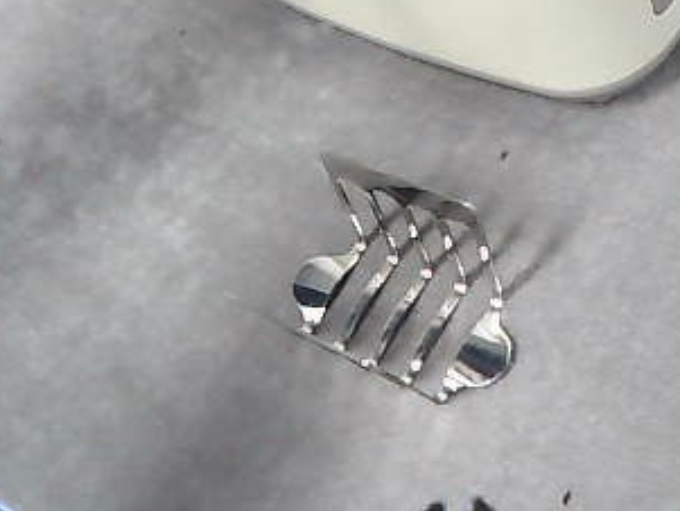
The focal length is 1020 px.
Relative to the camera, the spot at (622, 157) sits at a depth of 44 cm.
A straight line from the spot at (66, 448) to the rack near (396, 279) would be 17 cm long.
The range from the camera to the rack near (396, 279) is 46 cm.
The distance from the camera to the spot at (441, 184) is 47 cm.
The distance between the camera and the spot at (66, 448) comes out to 49 cm.
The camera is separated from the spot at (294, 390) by 45 cm.
